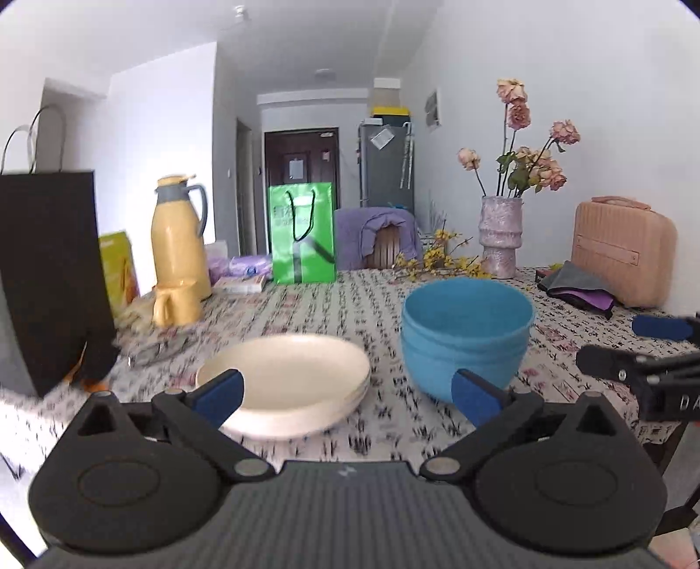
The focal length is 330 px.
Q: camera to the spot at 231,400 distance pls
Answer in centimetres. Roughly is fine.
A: About 12 centimetres from the camera.
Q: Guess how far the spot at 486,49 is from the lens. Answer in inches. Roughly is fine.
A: It's roughly 52 inches from the lens.
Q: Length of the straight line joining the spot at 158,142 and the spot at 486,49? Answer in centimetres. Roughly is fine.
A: Just about 295 centimetres.
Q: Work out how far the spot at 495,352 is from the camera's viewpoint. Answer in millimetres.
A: Roughly 278 millimetres from the viewpoint.
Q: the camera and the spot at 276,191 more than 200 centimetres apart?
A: no
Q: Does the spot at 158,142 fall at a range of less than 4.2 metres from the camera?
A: yes
